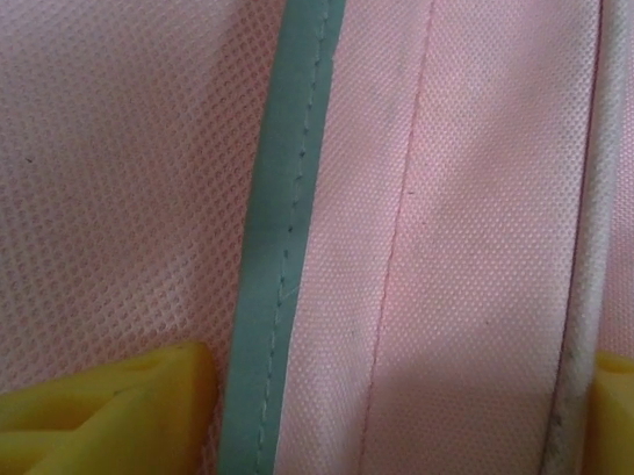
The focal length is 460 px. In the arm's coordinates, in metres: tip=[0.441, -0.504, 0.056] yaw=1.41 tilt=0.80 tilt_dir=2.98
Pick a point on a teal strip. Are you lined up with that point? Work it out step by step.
Teal strip: pixel (285, 172)
Spot straight below the gripper: (376, 366)
Gap right in the image ≈ -0.016 m
Gap up in the image ≈ 0.033 m
Image right, in the arm's axes = (cos(yaw), sin(yaw)) = (cos(1.41), sin(1.41)) = (0.160, 0.987)
Image up, in the arm's axes = (-sin(yaw), cos(yaw)) = (-0.987, 0.160)
Move = gap right * image right + gap up * image up = -0.016 * (0.160, 0.987) + 0.033 * (-0.987, 0.160) = (-0.035, -0.011) m
Goal = tip + move = (0.441, -0.504) + (-0.035, -0.011) = (0.406, -0.515) m
Length of the move = sqrt((-0.035)^2 + (-0.011)^2) = 0.037 m
Lined up (within 0.02 m)? 0.037 >= 0.02, so no
